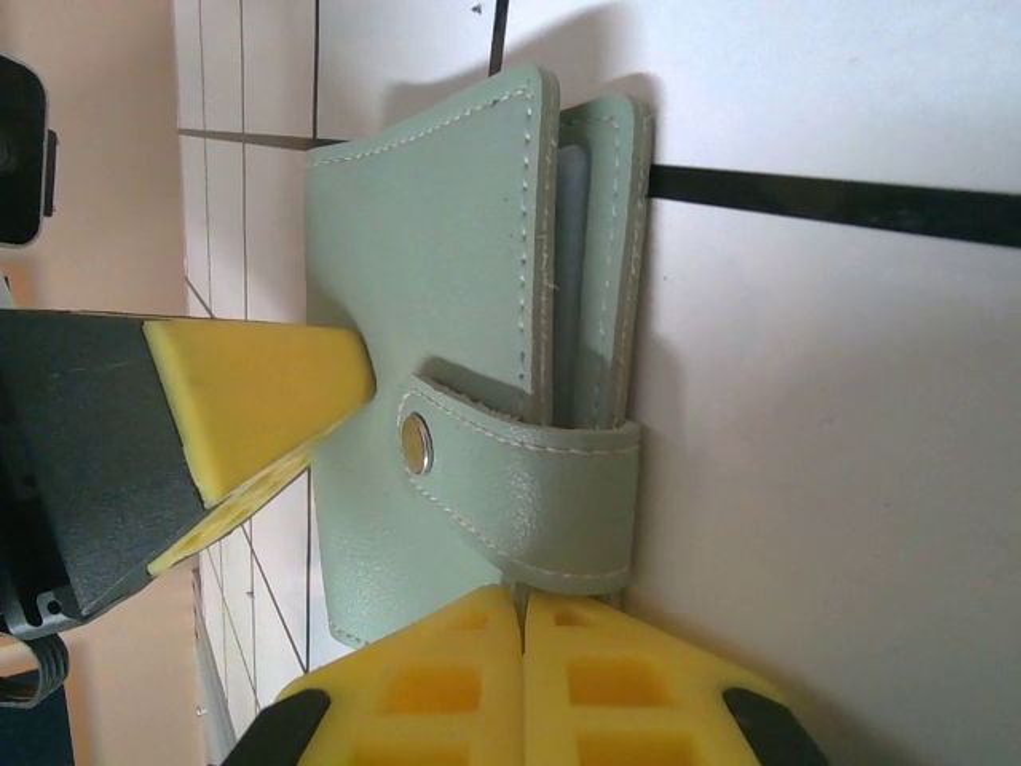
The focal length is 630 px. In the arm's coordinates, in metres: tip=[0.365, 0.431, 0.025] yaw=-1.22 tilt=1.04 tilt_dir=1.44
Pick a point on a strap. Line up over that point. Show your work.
Strap: pixel (527, 481)
Spot straight below the gripper: (576, 607)
Offset right in the picture ≈ 0.011 m, ignoring height (the point only appears left of the landing spot because of the viewpoint)
Offset up in the picture ≈ 0.024 m
Picture right, in the arm's axes = (cos(yaw), sin(yaw)) = (cos(-1.22), sin(-1.22)) = (0.344, -0.939)
Picture up, in the arm's axes = (-sin(yaw), cos(yaw)) = (0.939, 0.344)
Move = offset right · picture right + offset up · picture up = 0.011 · (0.344, -0.939) + 0.024 · (0.939, 0.344) = (0.026, -0.002) m
Target = tip + move = (0.365, 0.431) + (0.026, -0.002) = (0.391, 0.429) m
Length of the move = √(0.026² + (-0.002)²) = 0.026 m
Lined up before moving (within 0.02 m)? 0.026 ≥ 0.02, so no
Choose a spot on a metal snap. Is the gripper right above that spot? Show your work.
Metal snap: pixel (417, 444)
Spot straight below the gripper: (576, 607)
Offset right in the picture ≈ -0.015 m
Offset up in the picture ≈ 0.026 m
Picture right, in the arm's axes = (cos(yaw), sin(yaw)) = (cos(-1.22), sin(-1.22)) = (0.344, -0.939)
Picture up, in the arm's axes = (-sin(yaw), cos(yaw)) = (0.939, 0.344)
Move = offset right · picture right + offset up · picture up = -0.015 · (0.344, -0.939) + 0.026 · (0.939, 0.344) = (0.019, 0.023) m
Target = tip + move = (0.365, 0.431) + (0.019, 0.023) = (0.384, 0.454) m
Length of the move = √(0.019² + 0.023²) = 0.030 m
Lined up (within 0.02 m)? 0.030 ≥ 0.02, so no
